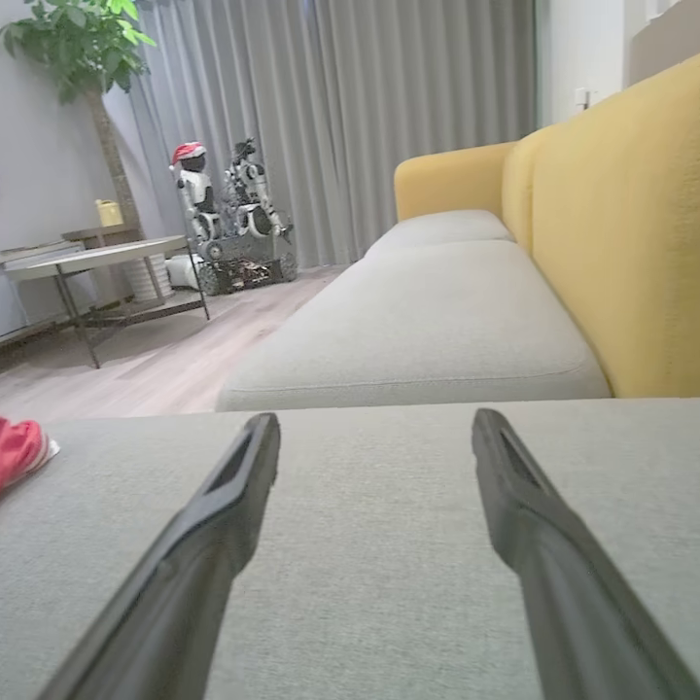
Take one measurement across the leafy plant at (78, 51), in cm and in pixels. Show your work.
Actual size ≈ 71.8 cm
Edges: (7, 51), (138, 51)
Apparent size = 138 − 7 = 131 px
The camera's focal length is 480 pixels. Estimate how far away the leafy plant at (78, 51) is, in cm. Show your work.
Distance from the camera = focal length × actual size / apparent size = 480 × 71.8 / 131 = 263.1 cm
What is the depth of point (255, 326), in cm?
237.0
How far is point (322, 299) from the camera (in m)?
1.025
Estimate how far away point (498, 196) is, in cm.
260.8
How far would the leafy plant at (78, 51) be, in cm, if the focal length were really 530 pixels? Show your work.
Distance from the camera = focal length × actual size / apparent size = 530 × 71.8 / 131 = 290.5 cm
